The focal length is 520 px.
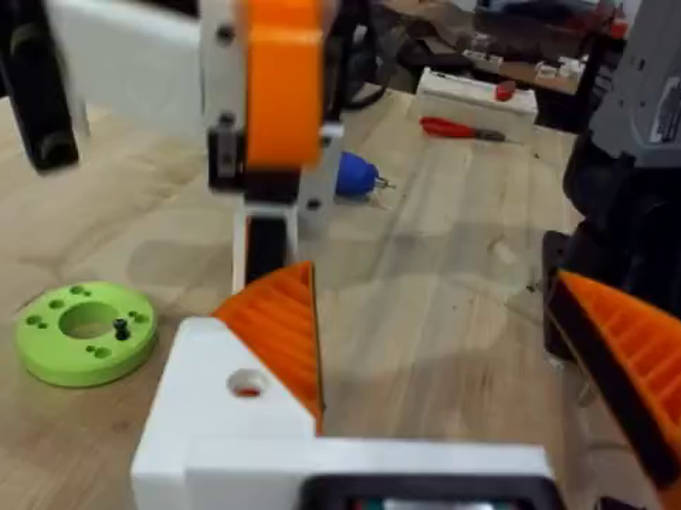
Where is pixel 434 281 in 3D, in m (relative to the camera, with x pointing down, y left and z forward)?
(0.024, -0.086, 0.478)

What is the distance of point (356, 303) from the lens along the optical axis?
1.419 ft

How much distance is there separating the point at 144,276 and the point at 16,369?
117 millimetres

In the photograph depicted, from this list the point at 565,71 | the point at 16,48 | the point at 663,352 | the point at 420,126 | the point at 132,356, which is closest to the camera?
the point at 663,352

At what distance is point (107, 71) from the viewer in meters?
0.25

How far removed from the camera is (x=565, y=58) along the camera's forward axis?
1.45 metres

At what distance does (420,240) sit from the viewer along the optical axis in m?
0.53

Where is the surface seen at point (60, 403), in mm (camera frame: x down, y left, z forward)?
(90, 171, 305)

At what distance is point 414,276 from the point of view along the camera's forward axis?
47.7cm

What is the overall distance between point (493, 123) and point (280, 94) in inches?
27.56

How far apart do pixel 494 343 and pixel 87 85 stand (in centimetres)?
34.0

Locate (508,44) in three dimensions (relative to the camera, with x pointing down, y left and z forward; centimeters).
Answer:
(-58.3, -46.4, 146.4)

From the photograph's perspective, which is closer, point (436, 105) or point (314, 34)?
point (314, 34)

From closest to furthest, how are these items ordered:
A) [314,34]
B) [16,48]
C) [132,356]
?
[314,34] → [16,48] → [132,356]

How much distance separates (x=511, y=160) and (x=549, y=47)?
928 millimetres

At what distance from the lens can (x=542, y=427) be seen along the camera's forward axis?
360mm

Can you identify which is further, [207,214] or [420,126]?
[420,126]

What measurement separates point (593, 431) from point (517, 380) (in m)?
0.06

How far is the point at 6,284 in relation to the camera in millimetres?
377

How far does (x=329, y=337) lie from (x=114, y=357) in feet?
0.51

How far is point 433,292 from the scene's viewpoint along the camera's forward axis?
46.4 centimetres

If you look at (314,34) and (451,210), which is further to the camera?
(451,210)

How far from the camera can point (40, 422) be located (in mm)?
293
